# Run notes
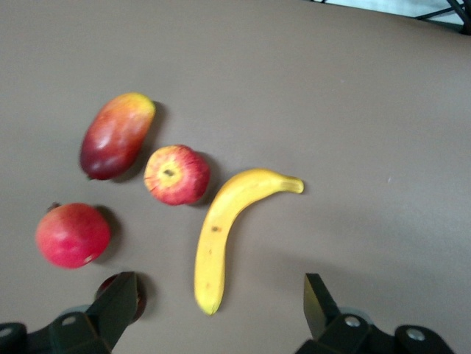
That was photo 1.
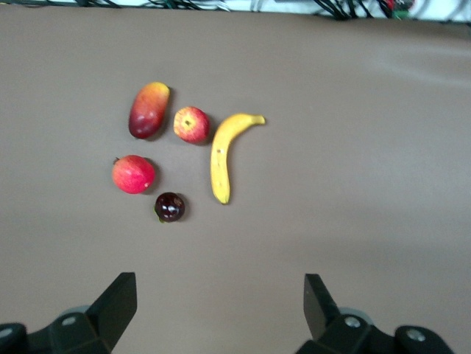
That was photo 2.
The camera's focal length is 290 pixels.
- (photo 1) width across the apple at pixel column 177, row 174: 3 inches
